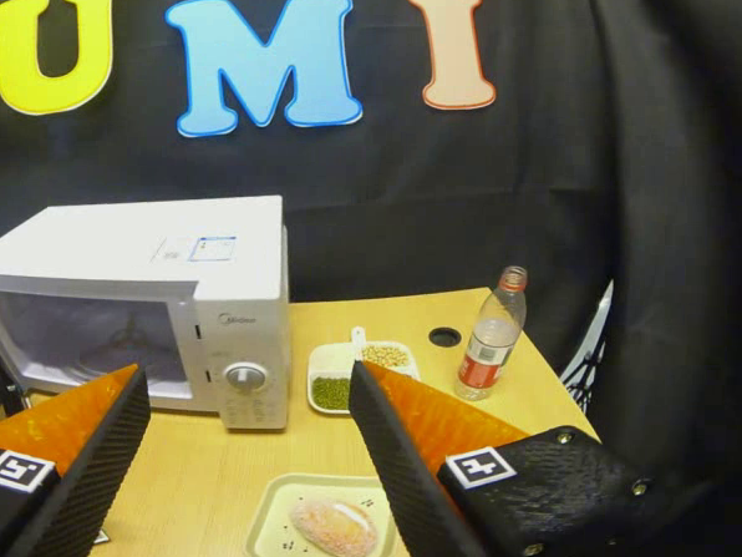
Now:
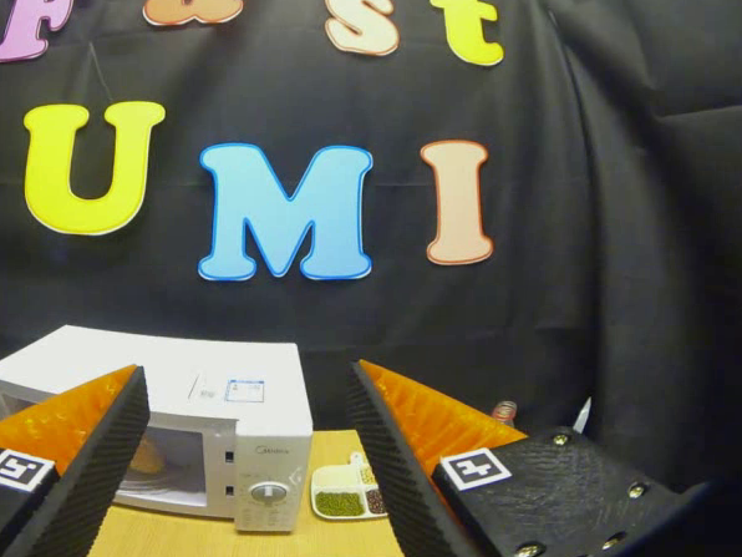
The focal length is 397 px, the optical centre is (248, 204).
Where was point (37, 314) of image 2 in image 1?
[23, 203]
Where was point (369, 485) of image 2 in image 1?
[371, 355]
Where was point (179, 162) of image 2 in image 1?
[146, 26]
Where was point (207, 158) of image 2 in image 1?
[173, 16]
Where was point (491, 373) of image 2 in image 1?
[503, 235]
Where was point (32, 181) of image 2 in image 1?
[3, 72]
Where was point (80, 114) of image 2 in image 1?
[40, 0]
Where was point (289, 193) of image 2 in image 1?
[264, 40]
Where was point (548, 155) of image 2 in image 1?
[548, 6]
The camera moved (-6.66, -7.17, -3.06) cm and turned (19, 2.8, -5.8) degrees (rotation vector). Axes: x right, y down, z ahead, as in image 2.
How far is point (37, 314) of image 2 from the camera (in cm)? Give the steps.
In image 1: (23, 203)
Lens distortion: too large to triangulate
Depth by eye ≈ 73.8 cm
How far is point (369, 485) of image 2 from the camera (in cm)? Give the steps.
In image 1: (371, 355)
Lens distortion: too large to triangulate
Depth by eye ≈ 46.3 cm
